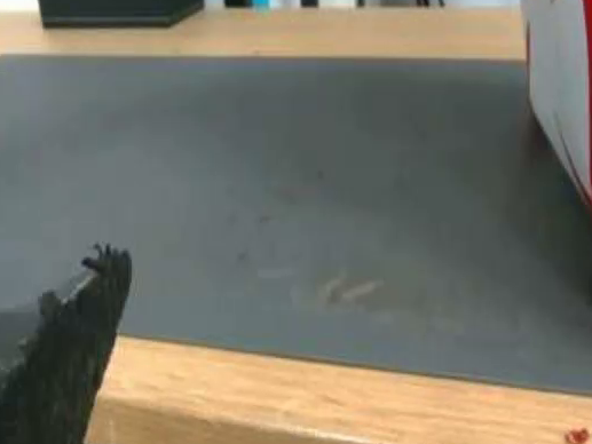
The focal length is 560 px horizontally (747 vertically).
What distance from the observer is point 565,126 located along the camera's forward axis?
0.265 meters

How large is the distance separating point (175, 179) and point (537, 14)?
0.233m

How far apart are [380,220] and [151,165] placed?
0.571 ft

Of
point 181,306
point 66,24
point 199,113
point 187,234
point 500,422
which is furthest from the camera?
point 66,24

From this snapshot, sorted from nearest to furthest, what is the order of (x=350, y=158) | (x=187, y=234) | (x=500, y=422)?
(x=500, y=422) < (x=187, y=234) < (x=350, y=158)

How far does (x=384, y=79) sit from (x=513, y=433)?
35.5 centimetres

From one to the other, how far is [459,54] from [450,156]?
0.223 m

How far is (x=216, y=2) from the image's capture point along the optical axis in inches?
42.26

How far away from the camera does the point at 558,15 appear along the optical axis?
24.6 centimetres

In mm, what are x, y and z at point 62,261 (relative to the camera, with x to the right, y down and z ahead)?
(-128, 16, 310)

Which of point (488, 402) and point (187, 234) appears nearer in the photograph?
point (488, 402)

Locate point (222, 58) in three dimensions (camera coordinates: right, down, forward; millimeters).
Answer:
(-79, -132, 615)

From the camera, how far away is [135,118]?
0.483m

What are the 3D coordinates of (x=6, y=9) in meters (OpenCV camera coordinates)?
(-0.488, -0.268, 0.972)

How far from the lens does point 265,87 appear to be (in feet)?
1.715

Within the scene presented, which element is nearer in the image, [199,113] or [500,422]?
[500,422]

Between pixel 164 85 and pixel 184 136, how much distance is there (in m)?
0.127

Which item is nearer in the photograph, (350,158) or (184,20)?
(350,158)

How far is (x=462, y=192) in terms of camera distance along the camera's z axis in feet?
1.112

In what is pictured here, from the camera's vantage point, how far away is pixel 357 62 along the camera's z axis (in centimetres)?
57.2

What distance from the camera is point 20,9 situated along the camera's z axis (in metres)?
0.964

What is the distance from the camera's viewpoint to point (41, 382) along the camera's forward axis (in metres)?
0.090

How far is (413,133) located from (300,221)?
0.436 feet
